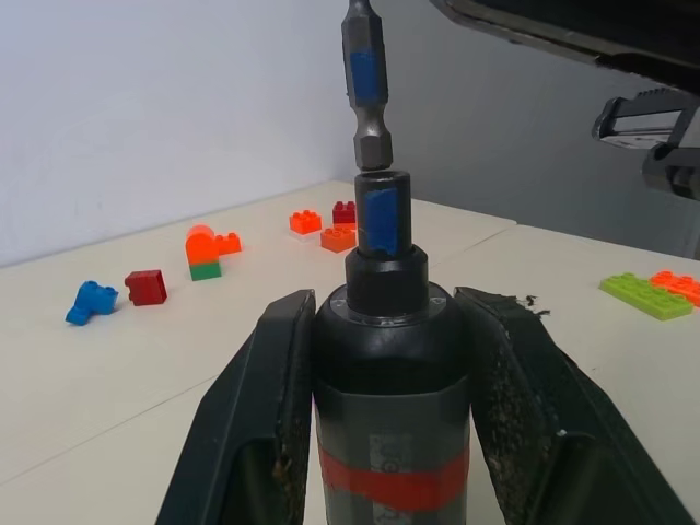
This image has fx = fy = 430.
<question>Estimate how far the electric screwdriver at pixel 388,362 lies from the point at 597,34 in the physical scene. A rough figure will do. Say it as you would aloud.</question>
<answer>Three inches</answer>
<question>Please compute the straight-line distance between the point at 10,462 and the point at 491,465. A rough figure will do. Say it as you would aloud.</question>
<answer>Eleven inches</answer>
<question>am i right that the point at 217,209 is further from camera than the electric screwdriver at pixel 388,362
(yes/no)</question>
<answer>Yes</answer>
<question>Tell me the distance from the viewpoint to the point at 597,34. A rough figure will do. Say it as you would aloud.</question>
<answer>Three inches</answer>
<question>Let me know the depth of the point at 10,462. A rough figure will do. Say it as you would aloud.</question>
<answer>Ten inches</answer>
